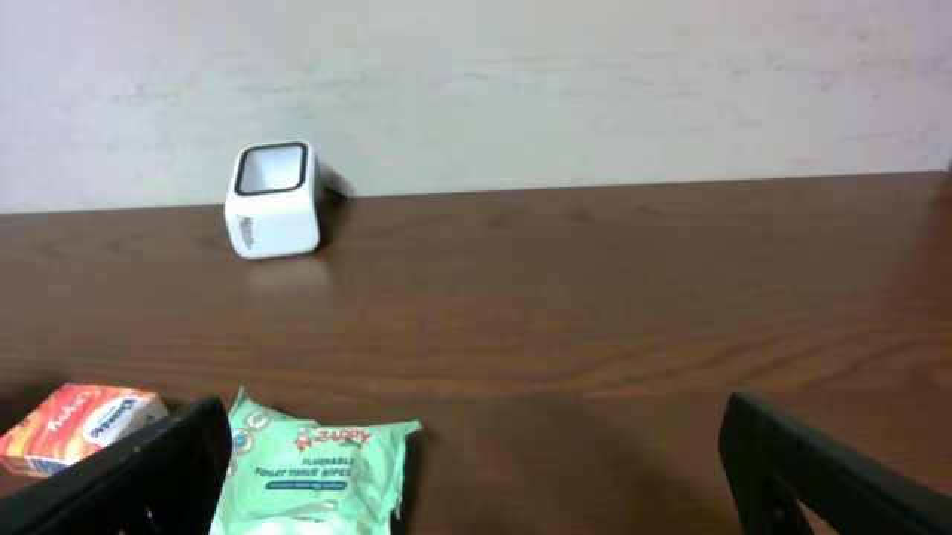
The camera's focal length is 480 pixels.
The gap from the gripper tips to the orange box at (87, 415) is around 0.296 m.
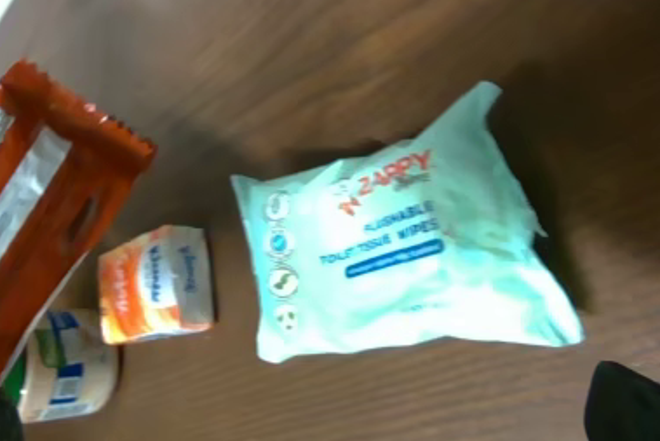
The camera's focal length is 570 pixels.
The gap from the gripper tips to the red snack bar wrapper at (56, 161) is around 0.098 m.
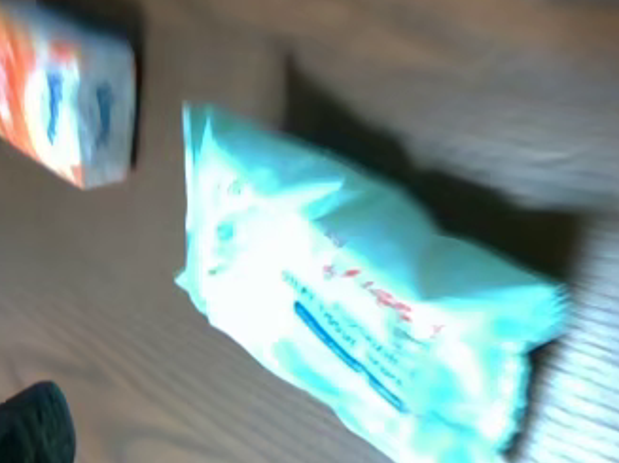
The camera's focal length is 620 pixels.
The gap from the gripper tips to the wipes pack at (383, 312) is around 0.062 m.
